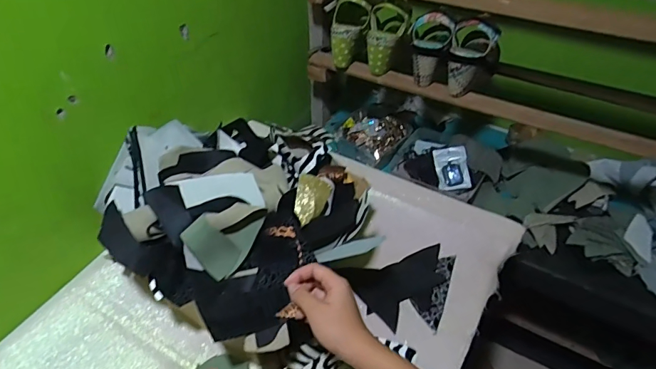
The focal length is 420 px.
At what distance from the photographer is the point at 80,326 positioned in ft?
2.056

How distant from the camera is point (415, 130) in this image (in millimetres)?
1086

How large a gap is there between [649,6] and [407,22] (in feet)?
1.213

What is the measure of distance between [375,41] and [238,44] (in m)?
0.272

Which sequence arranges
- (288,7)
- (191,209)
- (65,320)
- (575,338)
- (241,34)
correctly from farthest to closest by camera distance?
(575,338) > (288,7) > (241,34) > (65,320) > (191,209)

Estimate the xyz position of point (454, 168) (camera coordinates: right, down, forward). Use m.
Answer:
(0.278, -0.035, 0.958)

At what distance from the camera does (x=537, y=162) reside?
3.292 ft

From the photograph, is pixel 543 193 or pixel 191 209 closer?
pixel 191 209

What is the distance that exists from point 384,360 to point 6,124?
1.796 ft

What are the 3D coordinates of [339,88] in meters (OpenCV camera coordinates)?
(0.033, -0.300, 1.345)

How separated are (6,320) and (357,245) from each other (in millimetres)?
550

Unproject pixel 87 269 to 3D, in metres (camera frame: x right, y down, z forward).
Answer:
(-0.406, 0.143, 0.681)

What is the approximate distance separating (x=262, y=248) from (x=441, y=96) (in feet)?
1.678

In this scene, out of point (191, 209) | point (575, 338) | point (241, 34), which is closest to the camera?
point (191, 209)

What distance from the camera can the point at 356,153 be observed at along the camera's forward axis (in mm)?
1043

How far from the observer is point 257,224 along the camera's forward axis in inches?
22.92

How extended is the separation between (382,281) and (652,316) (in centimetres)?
50.2

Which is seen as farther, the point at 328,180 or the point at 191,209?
the point at 328,180

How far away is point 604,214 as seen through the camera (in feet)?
3.038

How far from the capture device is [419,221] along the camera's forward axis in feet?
2.546

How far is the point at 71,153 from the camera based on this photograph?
60.8 centimetres

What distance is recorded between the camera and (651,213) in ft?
3.112

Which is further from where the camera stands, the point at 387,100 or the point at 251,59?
the point at 387,100
